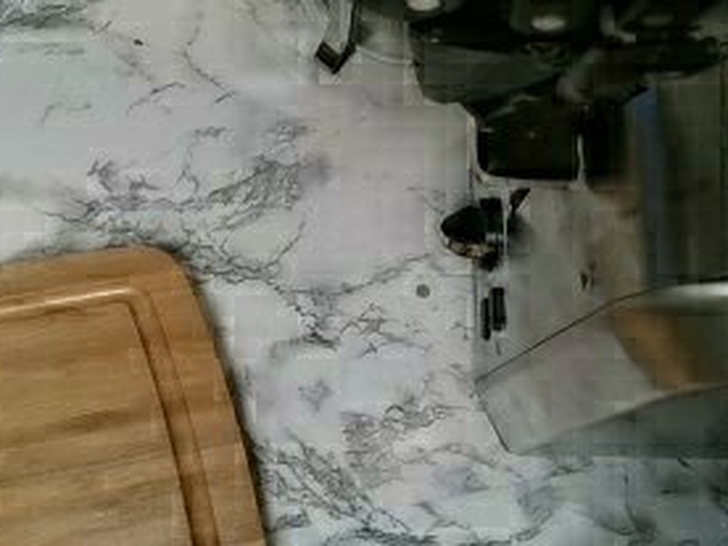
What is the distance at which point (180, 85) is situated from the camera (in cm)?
37.2

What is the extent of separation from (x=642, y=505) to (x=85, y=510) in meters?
0.22

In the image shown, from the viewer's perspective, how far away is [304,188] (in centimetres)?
36.4

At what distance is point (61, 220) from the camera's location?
1.144ft

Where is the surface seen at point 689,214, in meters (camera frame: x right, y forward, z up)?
(0.075, 0.187, 0.013)

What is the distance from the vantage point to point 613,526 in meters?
0.34

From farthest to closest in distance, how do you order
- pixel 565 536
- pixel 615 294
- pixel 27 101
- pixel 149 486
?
pixel 27 101, pixel 565 536, pixel 149 486, pixel 615 294

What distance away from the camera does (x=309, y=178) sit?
365mm

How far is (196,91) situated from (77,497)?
183 millimetres

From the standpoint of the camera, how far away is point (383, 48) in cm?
38.5

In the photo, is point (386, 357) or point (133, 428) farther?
point (386, 357)

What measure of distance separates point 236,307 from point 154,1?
0.15 meters

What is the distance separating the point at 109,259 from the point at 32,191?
56 millimetres

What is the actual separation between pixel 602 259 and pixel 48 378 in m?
0.21

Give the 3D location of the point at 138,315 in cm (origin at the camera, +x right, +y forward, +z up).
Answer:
(-9.0, 32.4, -1.7)

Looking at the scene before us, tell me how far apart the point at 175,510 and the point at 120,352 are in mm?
64

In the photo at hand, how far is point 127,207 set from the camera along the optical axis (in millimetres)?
353

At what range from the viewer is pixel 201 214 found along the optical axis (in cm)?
35.6

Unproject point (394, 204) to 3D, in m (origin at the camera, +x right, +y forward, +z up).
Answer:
(0.014, 0.366, 0.031)

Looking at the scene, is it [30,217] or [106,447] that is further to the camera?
[30,217]

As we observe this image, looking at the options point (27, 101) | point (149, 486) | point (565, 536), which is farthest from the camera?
point (27, 101)

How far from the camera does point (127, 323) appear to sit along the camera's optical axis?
321mm

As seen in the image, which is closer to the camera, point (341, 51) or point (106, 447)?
point (106, 447)
